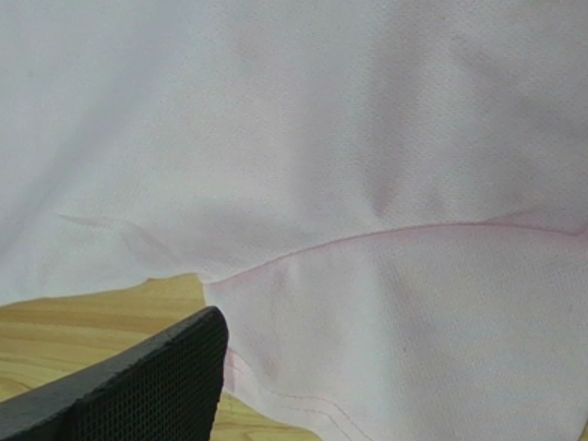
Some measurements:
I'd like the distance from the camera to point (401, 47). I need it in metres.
0.222

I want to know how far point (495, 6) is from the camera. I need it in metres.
0.203

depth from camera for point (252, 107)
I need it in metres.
0.257

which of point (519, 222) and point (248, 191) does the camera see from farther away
point (248, 191)

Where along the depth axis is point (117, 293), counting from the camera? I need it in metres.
0.316

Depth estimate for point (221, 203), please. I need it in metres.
0.275

